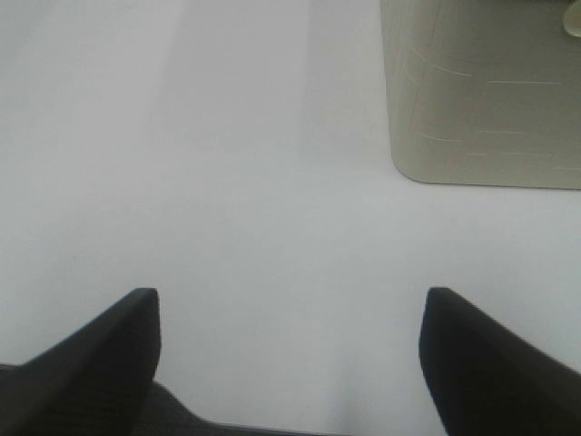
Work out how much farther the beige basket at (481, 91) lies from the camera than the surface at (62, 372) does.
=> about 23.6 centimeters
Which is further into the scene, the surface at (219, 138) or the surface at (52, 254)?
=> the surface at (219, 138)
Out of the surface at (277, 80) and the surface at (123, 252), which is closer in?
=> the surface at (123, 252)
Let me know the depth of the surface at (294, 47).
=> about 53.2 centimeters
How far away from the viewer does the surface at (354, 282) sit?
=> about 36.2 centimeters
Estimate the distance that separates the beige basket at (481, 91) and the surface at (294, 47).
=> about 27.4 centimeters
